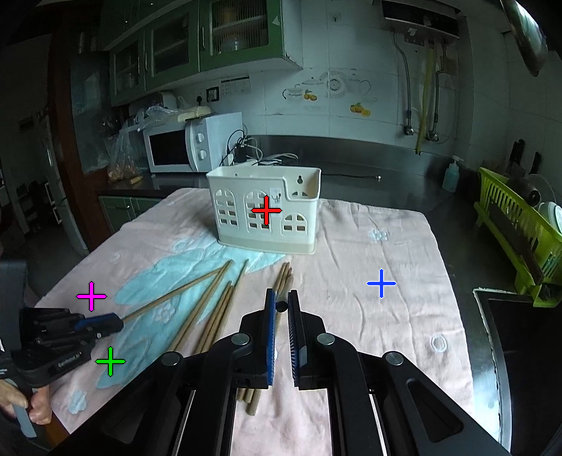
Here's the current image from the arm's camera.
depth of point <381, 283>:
13 inches
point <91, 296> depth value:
12 inches
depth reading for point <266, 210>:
15 inches
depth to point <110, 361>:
8 inches
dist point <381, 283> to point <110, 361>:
17 inches
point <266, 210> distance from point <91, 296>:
15 inches
